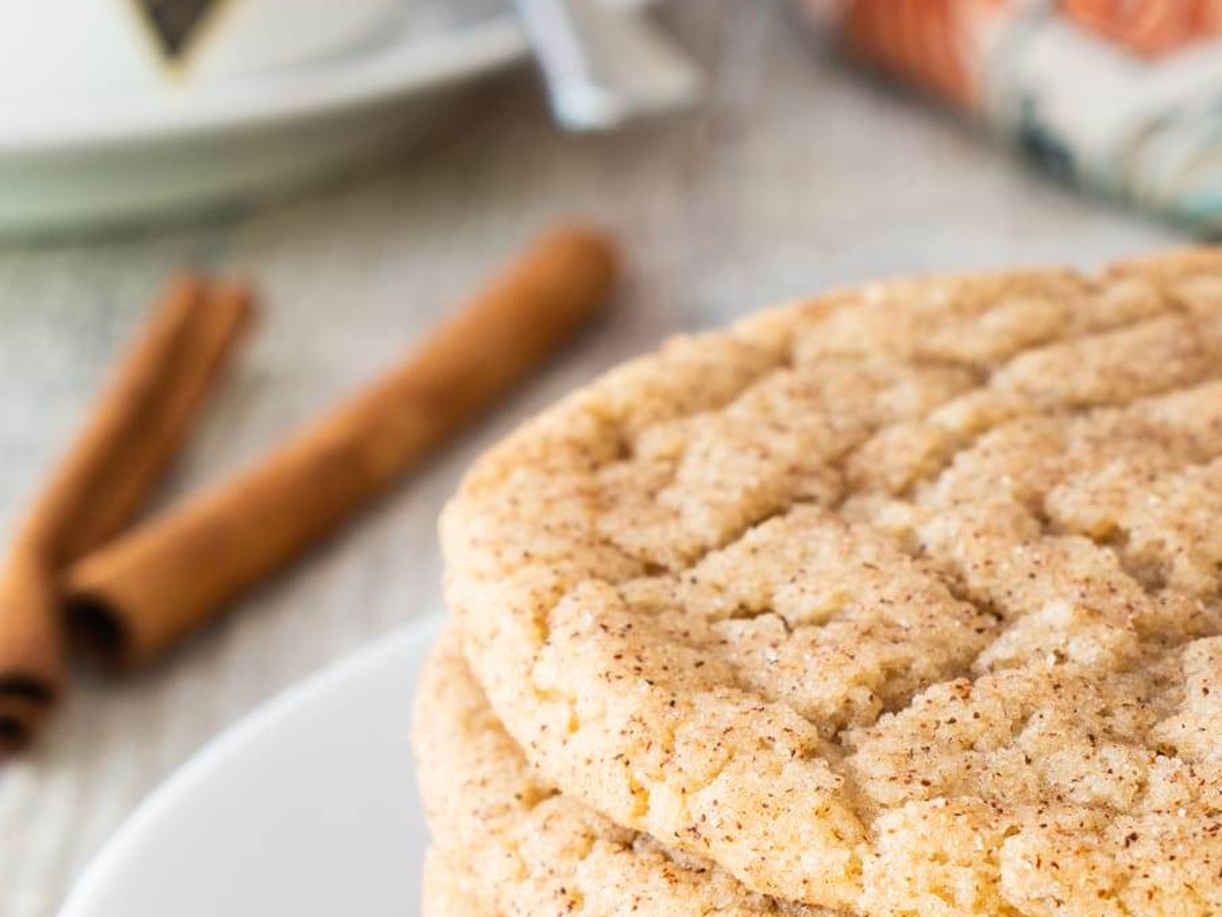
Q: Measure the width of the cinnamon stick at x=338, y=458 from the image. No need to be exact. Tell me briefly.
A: About 11 millimetres, judging by the image.
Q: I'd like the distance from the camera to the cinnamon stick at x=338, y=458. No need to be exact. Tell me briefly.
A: 426 millimetres from the camera.
